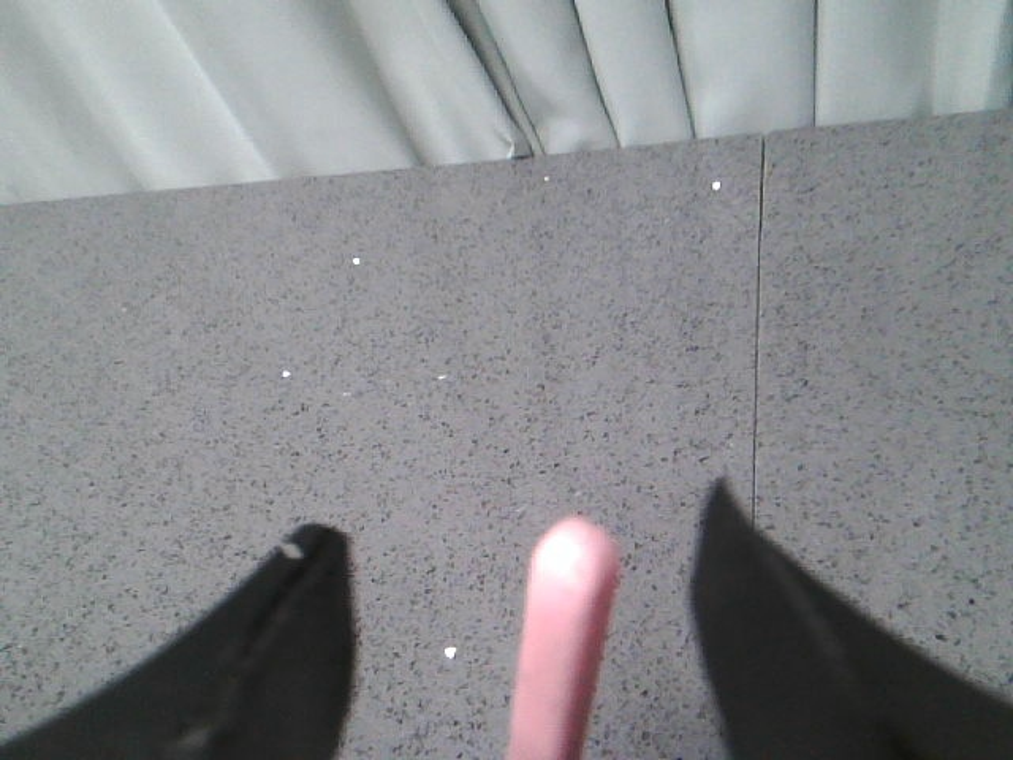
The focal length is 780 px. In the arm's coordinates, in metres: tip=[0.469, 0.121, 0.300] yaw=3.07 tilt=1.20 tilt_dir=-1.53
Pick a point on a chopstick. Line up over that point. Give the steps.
Chopstick: at (565, 635)
Where the gripper would land: below the picture
Error right in the picture ≈ 0.012 m
Error up in the picture ≈ -0.024 m (measured parallel to the ground, though from here the point appears above the landing spot)
Picture right, in the arm's axes = (cos(yaw), sin(yaw)) = (cos(3.07), sin(3.07)) = (-0.997, 0.072)
Picture up, in the arm's axes = (-sin(yaw), cos(yaw)) = (-0.072, -0.997)
Move = error right * picture right + error up * picture up = 0.012 * (-0.997, 0.072) + (-0.024) * (-0.072, -0.997) = (-0.010, 0.025) m
Target = tip + move = (0.469, 0.121) + (-0.010, 0.025) = (0.459, 0.146) m
Distance to move = sqrt((-0.010)^2 + 0.025^2) = 0.027 m
Lined up already (within 0.02 m)? 0.027 >= 0.02, so no
